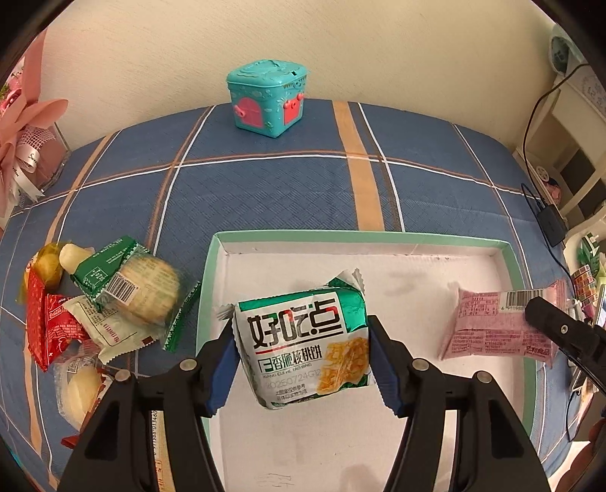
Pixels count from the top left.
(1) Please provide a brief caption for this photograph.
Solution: Gripper holding a snack packet
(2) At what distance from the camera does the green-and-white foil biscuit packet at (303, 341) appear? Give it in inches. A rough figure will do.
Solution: The camera is separated from the green-and-white foil biscuit packet at (303, 341) by 4 in.
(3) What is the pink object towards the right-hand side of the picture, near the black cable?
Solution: A pink wrapped snack packet
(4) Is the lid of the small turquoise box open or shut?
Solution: Shut
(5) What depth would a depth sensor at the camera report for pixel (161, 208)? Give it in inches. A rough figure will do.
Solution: The estimated depth of pixel (161, 208) from the camera is 8 in.
